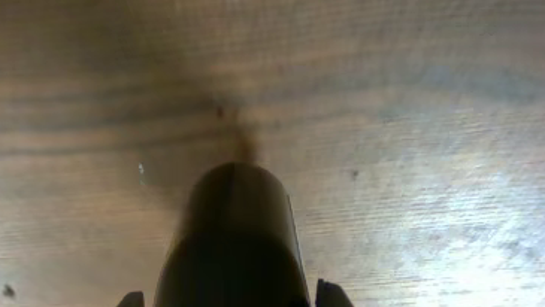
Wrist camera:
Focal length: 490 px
- The spot at pixel x=530, y=87 and the spot at pixel x=275, y=137: distance?
a: 42 mm b: 82 mm c: 21 mm
- b: 82 mm
- How far off is the spot at pixel x=51, y=33 from whoever took this picture?
a: 54 mm b: 107 mm c: 151 mm d: 76 mm
- c: 151 mm
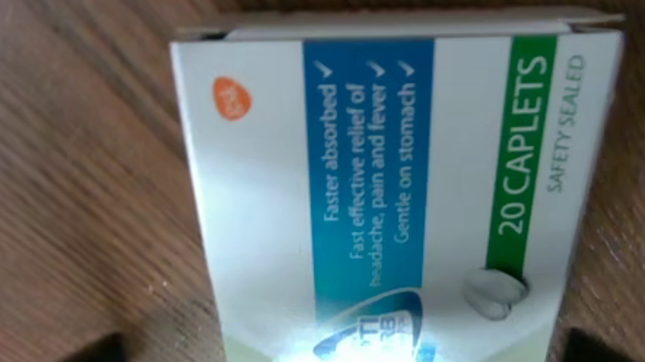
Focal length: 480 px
- The spot at pixel x=599, y=336 and the spot at pixel x=15, y=298: distance?
a: 39 mm b: 124 mm c: 70 mm
- b: 124 mm
- How far off is the spot at pixel x=277, y=149 from whoever took this picture?
a: 33 mm b: 57 mm
- b: 57 mm
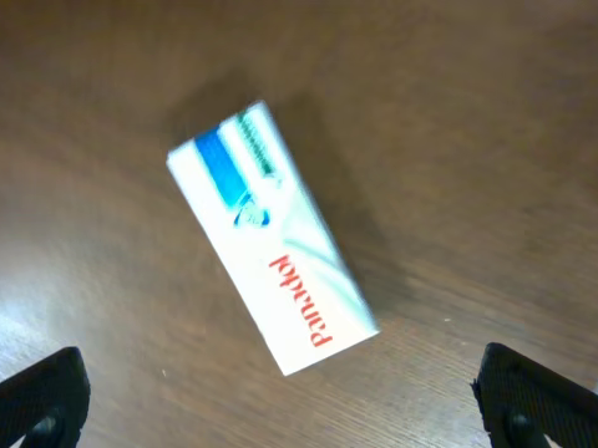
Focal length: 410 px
- The spot at pixel x=147, y=132 and the spot at pixel x=322, y=186: distance?
a: 144 mm b: 213 mm c: 97 mm
- c: 97 mm
- How far off is the spot at pixel x=474, y=356 from whoever took this picture?
a: 93 mm b: 215 mm c: 141 mm
- b: 215 mm
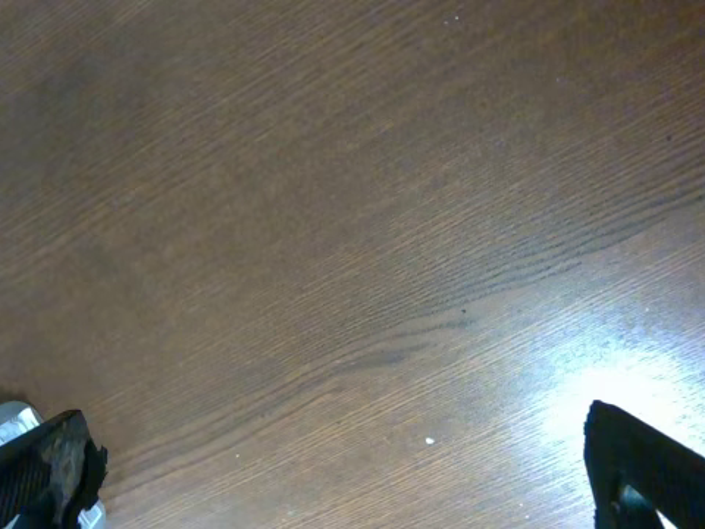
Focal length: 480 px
- The spot at pixel x=74, y=155 and the spot at pixel x=77, y=443: distance?
a: 1260 mm b: 272 mm c: 756 mm d: 453 mm
- b: 272 mm
- How far off is the spot at pixel x=579, y=94 from whoever took this picture?
a: 464 mm b: 297 mm
- b: 297 mm
